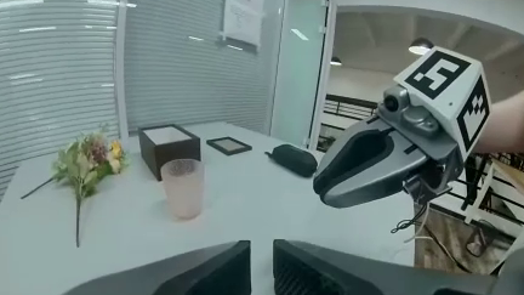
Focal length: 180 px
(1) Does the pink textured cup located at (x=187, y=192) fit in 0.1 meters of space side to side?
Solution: yes
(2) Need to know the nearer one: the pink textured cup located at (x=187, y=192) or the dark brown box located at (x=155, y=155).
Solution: the pink textured cup
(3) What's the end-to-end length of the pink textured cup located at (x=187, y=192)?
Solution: 112 millimeters
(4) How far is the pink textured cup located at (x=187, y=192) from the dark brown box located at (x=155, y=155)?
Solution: 176 millimeters
